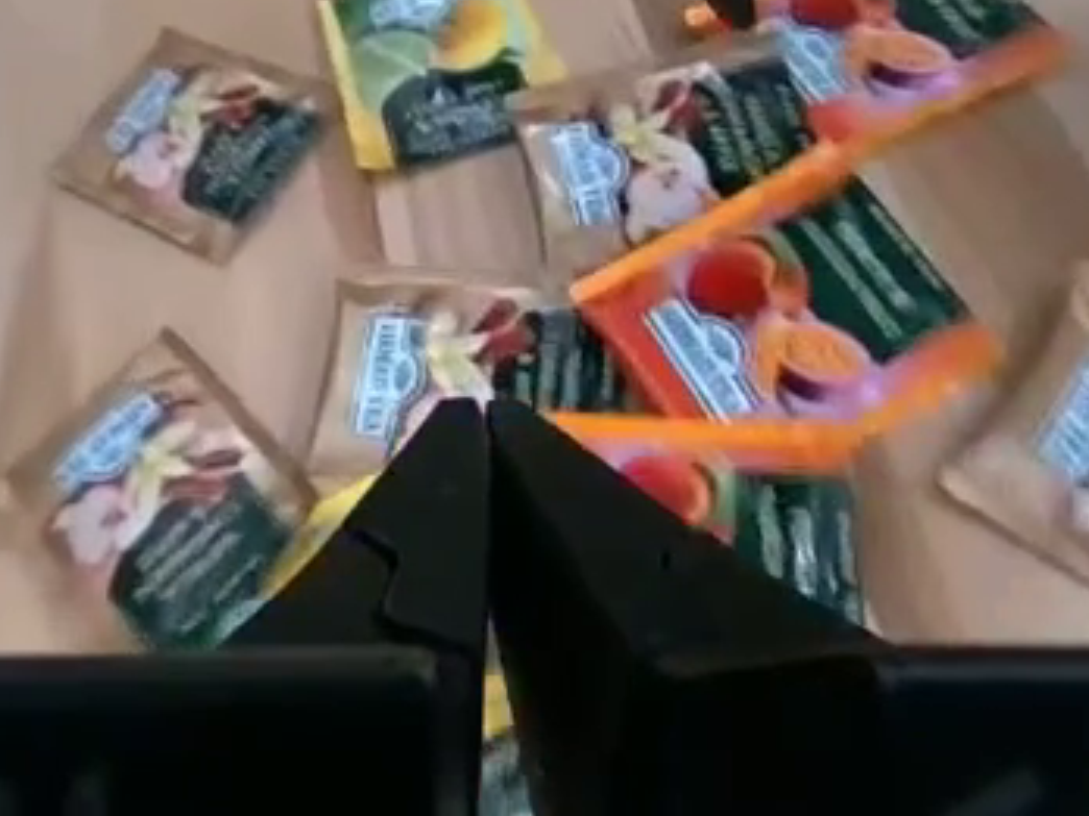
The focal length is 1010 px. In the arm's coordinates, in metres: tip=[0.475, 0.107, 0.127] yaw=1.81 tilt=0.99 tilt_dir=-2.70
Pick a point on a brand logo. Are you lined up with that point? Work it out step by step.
Brand logo: pixel (705, 345)
Going straight down, the gripper lands at: (630, 685)
Gap right in the picture: about 0.027 m
Gap up in the picture: about 0.074 m
Picture right, in the arm's axes = (cos(yaw), sin(yaw)) = (cos(1.81), sin(1.81)) = (-0.237, 0.972)
Picture up, in the arm's axes = (-sin(yaw), cos(yaw)) = (-0.972, -0.237)
Move = gap right * picture right + gap up * picture up = 0.027 * (-0.237, 0.972) + 0.074 * (-0.972, -0.237) = (-0.078, 0.009) m
Goal = tip + move = (0.475, 0.107) + (-0.078, 0.009) = (0.397, 0.116) m
Length of the move = sqrt((-0.078)^2 + 0.009^2) = 0.079 m
Lined up (within 0.02 m)? 0.079 >= 0.02, so no
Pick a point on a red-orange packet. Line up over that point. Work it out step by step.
Red-orange packet: pixel (780, 314)
Going straight down, the gripper lands at: (630, 685)
Gap right in the picture: about 0.046 m
Gap up in the picture: about 0.079 m
Picture right, in the arm's axes = (cos(yaw), sin(yaw)) = (cos(1.81), sin(1.81)) = (-0.237, 0.972)
Picture up, in the arm's axes = (-sin(yaw), cos(yaw)) = (-0.972, -0.237)
Move = gap right * picture right + gap up * picture up = 0.046 * (-0.237, 0.972) + 0.079 * (-0.972, -0.237) = (-0.088, 0.026) m
Goal = tip + move = (0.475, 0.107) + (-0.088, 0.026) = (0.387, 0.133) m
Length of the move = sqrt((-0.088)^2 + 0.026^2) = 0.092 m
Already lined up (within 0.02 m)? 0.092 >= 0.02, so no
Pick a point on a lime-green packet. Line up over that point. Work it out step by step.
Lime-green packet: pixel (433, 32)
Going straight down, the gripper lands at: (630, 685)
Gap right in the picture: about -0.034 m
Gap up in the picture: about 0.189 m
Picture right, in the arm's axes = (cos(yaw), sin(yaw)) = (cos(1.81), sin(1.81)) = (-0.237, 0.972)
Picture up, in the arm's axes = (-sin(yaw), cos(yaw)) = (-0.972, -0.237)
Move = gap right * picture right + gap up * picture up = -0.034 * (-0.237, 0.972) + 0.189 * (-0.972, -0.237) = (-0.176, -0.078) m
Goal = tip + move = (0.475, 0.107) + (-0.176, -0.078) = (0.299, 0.029) m
Length of the move = sqrt((-0.176)^2 + (-0.078)^2) = 0.193 m
Already lined up (within 0.02 m)? 0.193 >= 0.02, so no
